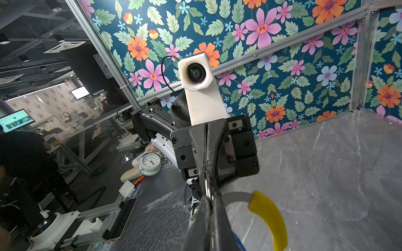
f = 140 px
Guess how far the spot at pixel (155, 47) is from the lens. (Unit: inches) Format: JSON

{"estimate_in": 23.8}

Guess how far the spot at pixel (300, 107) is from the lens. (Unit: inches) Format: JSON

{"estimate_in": 28.9}

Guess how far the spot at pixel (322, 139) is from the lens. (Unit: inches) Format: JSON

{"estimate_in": 23.8}

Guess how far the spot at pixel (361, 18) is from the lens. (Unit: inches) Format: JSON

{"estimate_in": 21.4}

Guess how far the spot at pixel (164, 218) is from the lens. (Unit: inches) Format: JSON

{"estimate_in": 22.2}

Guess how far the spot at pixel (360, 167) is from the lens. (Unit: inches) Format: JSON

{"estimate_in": 18.2}

